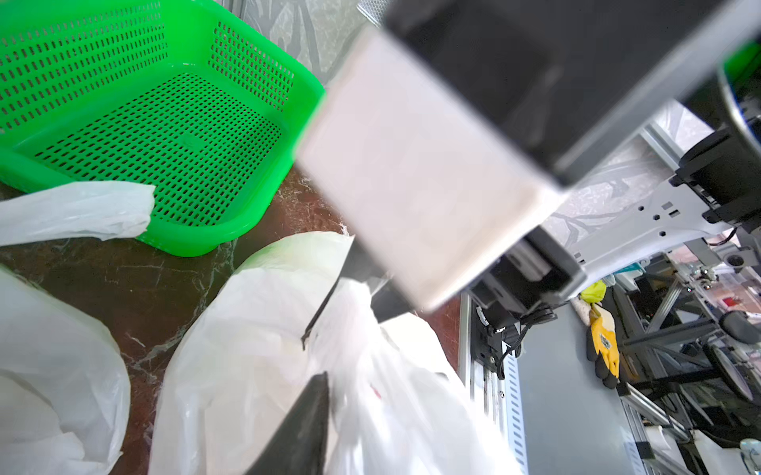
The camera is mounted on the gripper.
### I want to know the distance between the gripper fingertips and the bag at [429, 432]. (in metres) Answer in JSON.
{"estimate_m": 0.031}

